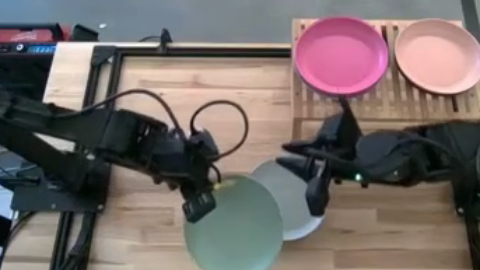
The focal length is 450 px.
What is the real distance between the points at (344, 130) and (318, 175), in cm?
7.4
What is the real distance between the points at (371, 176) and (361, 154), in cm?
3.5
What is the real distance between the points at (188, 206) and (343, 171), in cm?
27.0
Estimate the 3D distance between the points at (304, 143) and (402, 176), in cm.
17.5
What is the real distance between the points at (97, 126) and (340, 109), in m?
0.372
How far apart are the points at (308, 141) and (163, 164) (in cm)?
22.7
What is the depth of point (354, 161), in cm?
63.6
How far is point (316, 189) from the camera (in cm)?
61.4
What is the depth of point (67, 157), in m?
0.894
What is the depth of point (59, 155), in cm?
87.4
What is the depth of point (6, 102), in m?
0.641
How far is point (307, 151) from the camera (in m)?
0.720
